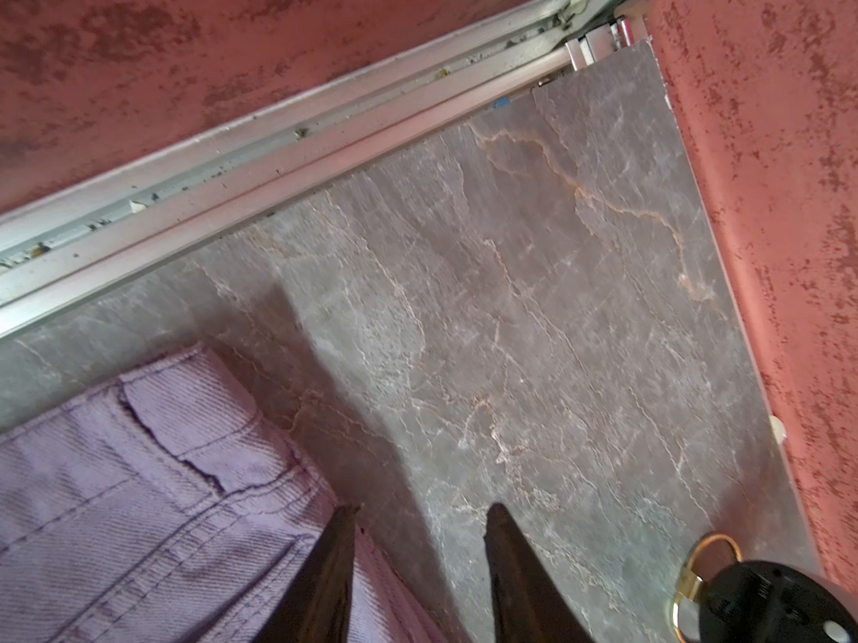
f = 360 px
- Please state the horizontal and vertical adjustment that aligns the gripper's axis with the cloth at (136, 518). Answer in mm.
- Shift 110mm to the left and 41mm down.
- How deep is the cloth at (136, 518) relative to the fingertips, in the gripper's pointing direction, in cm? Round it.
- About 3cm along the axis.
